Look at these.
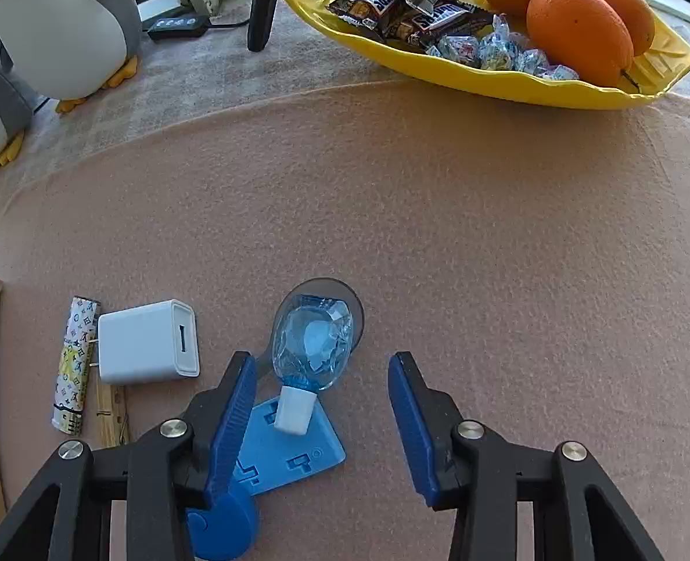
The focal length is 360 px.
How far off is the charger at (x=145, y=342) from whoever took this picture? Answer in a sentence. The picture puts the charger at (x=145, y=342) at a depth of 140 millimeters.
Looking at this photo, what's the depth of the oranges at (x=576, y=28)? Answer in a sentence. The distance between the lens and the oranges at (x=576, y=28) is 134 millimeters.
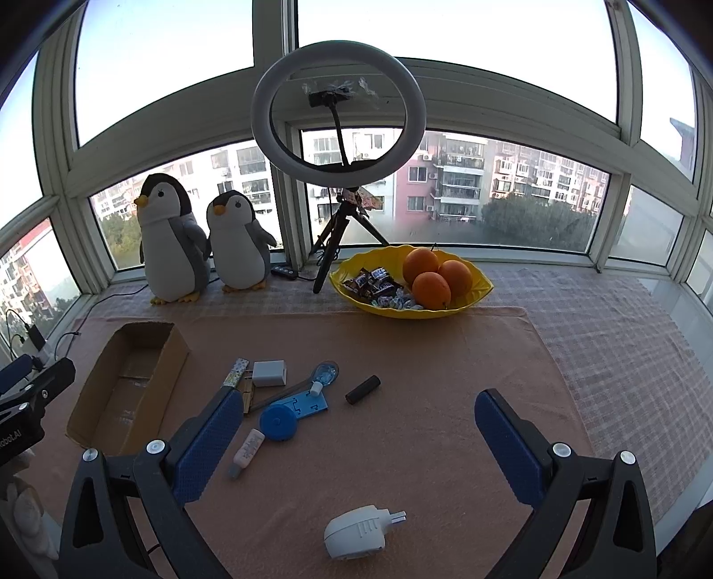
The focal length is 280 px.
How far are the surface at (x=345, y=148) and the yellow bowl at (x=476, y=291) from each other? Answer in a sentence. Going straight from the surface at (x=345, y=148) to the yellow bowl at (x=476, y=291) covers 394 millimeters.
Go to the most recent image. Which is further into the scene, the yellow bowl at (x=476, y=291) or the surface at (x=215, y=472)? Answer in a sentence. Comparing how far the yellow bowl at (x=476, y=291) and the surface at (x=215, y=472) are from the camera, the farther is the yellow bowl at (x=476, y=291).
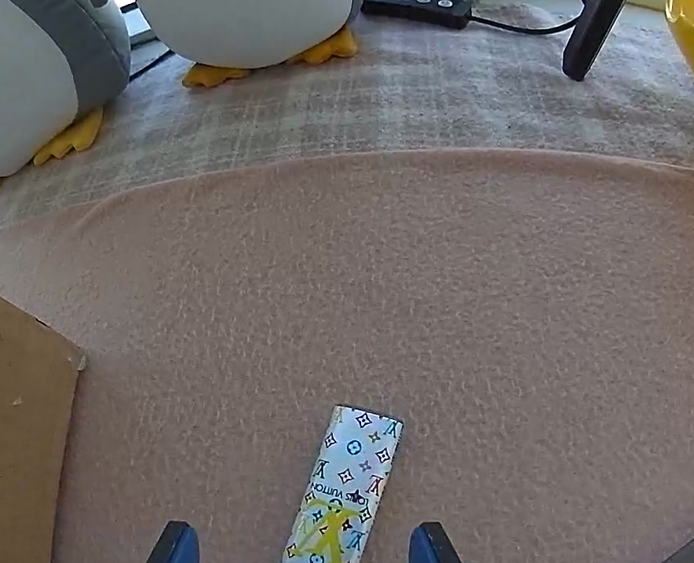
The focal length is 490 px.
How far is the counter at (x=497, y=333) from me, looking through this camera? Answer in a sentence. From where the picture was taken, the counter at (x=497, y=333) is about 160 millimeters away.
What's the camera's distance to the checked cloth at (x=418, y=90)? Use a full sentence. The distance between the camera and the checked cloth at (x=418, y=90) comes out to 237 millimeters.
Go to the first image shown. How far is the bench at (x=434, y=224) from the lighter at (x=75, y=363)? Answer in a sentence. Taking depth into account, the bench at (x=434, y=224) and the lighter at (x=75, y=363) are 204 millimeters apart.
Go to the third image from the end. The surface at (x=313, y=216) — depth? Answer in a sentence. In camera coordinates, the surface at (x=313, y=216) has a depth of 172 millimeters.
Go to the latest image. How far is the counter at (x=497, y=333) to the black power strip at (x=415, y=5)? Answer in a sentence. distance from the counter at (x=497, y=333) to the black power strip at (x=415, y=5) is roughly 220 millimeters
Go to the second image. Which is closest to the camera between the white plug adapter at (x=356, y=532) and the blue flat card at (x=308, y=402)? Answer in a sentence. Looking at the white plug adapter at (x=356, y=532) and the blue flat card at (x=308, y=402), the camera sits closer to the white plug adapter.
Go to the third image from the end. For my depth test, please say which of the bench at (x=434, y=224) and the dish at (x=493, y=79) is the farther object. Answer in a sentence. Between the bench at (x=434, y=224) and the dish at (x=493, y=79), the greater distance from the camera belongs to the bench.
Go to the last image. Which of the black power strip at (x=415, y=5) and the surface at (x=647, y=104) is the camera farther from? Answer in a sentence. Of the black power strip at (x=415, y=5) and the surface at (x=647, y=104), the more remote from the camera is the black power strip at (x=415, y=5).
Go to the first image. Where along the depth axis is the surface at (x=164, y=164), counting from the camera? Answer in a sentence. Along the camera's viewing axis, the surface at (x=164, y=164) is 196 millimeters out.
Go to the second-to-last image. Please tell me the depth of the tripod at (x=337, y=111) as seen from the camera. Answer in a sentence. Measured from the camera, the tripod at (x=337, y=111) is 386 millimeters away.
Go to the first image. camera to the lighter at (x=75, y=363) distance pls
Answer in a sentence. The lighter at (x=75, y=363) appears at a camera distance of 154 millimeters.
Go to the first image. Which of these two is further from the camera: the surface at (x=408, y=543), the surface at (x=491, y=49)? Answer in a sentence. Of the surface at (x=408, y=543) and the surface at (x=491, y=49), the one sitting further away is the surface at (x=491, y=49).
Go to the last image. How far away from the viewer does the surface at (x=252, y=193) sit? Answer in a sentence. Along the camera's viewing axis, the surface at (x=252, y=193) is 215 millimeters out.
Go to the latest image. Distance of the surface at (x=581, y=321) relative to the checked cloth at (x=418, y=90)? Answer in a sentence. The surface at (x=581, y=321) lies at a distance from the checked cloth at (x=418, y=90) of about 143 millimeters.
